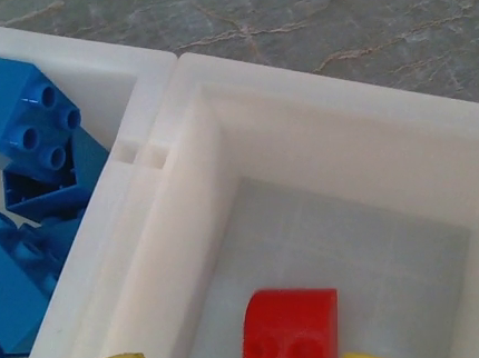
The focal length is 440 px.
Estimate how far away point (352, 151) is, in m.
0.139
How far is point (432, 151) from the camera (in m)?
0.125
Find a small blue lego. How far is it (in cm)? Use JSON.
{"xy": [6, 278], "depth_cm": 13.5}
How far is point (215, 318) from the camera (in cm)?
18.4
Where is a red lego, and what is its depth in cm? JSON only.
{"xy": [290, 348], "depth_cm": 15.2}
